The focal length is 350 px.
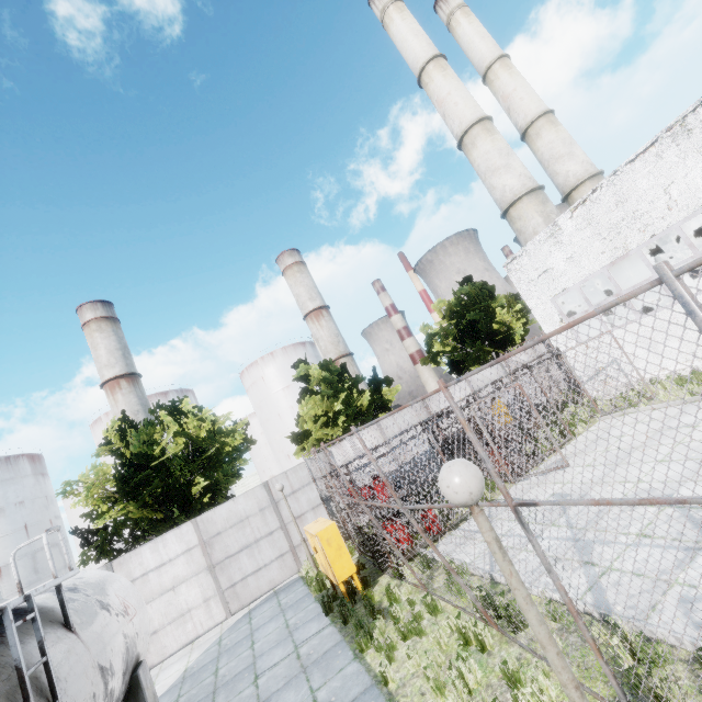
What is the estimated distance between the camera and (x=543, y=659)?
486cm

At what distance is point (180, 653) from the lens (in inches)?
468

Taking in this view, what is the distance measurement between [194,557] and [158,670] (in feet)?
10.4

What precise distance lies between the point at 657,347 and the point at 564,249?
529cm

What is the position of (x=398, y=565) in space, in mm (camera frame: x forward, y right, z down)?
(9172, 1247, 5603)

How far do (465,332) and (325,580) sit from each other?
59.1 feet

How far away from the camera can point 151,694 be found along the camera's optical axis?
7.10m

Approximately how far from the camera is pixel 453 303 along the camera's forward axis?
24719mm

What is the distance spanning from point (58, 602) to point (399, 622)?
242 inches

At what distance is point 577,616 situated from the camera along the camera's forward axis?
3791mm

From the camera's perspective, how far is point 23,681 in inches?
155

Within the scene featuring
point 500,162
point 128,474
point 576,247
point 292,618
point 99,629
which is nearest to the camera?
point 99,629

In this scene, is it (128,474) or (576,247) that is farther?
(128,474)

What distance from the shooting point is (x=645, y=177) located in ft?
40.0

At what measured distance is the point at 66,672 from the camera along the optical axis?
4844mm

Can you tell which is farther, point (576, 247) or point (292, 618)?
point (576, 247)

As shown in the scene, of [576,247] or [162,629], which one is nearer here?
[162,629]

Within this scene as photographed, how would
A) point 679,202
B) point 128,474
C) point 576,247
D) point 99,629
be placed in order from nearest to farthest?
point 99,629, point 679,202, point 576,247, point 128,474

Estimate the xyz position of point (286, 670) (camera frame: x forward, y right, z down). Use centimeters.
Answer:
(776, -142, 707)

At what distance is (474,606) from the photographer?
6098 millimetres

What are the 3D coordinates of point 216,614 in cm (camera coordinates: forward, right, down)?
(1274, -488, 958)

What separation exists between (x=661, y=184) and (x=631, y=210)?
1104 mm

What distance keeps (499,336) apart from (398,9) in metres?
25.5
